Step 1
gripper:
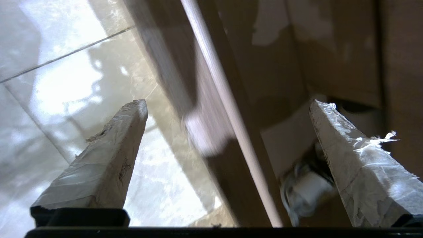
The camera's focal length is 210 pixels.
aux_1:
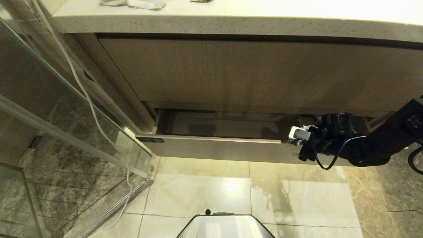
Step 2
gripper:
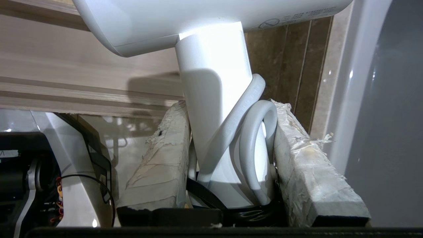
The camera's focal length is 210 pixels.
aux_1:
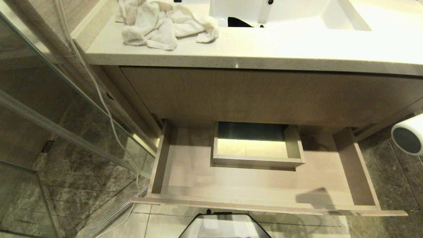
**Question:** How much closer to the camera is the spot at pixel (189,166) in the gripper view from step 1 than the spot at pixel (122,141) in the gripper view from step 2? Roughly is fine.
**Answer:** 307 mm

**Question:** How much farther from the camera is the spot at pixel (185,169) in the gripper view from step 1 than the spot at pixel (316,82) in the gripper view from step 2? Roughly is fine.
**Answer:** 124 mm

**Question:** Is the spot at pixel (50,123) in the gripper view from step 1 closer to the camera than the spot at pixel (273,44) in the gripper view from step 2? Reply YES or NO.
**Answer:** YES

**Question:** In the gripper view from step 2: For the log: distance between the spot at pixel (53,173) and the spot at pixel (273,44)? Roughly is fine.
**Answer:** around 782 mm

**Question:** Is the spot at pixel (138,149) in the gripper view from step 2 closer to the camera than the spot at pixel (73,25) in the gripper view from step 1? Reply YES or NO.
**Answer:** NO

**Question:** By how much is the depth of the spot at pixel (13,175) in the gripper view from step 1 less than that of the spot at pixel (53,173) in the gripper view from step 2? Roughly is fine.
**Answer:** 172 mm

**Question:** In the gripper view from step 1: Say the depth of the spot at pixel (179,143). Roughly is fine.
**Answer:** around 578 mm

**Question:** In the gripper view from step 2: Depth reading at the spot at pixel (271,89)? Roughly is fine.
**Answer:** around 638 mm

